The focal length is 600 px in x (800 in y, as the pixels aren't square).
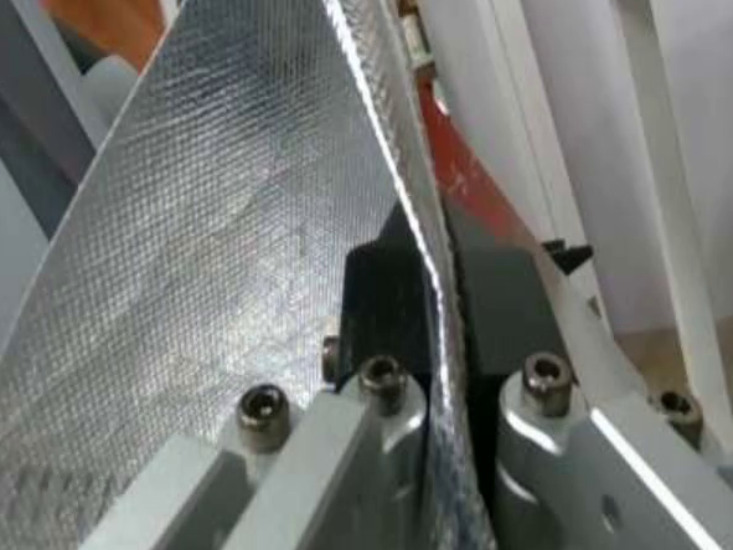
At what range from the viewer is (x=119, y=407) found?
172mm

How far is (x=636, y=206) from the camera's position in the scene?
53.18 inches

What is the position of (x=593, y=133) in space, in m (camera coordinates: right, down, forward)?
(0.513, -0.239, 1.325)

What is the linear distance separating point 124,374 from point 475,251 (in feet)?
0.348

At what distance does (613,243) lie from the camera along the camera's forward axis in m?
1.385

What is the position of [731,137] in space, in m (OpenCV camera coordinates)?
(0.797, -0.225, 1.272)

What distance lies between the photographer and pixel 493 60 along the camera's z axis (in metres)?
1.170

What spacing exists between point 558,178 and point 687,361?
0.384 metres

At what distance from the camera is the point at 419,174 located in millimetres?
119

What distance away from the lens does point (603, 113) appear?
131.0 centimetres

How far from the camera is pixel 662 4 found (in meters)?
1.233

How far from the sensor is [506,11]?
1.143 meters

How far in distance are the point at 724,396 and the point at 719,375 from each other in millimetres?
27

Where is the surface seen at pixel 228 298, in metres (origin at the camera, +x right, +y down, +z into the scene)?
(-0.040, 0.005, 0.177)

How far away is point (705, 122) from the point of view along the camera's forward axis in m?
1.272
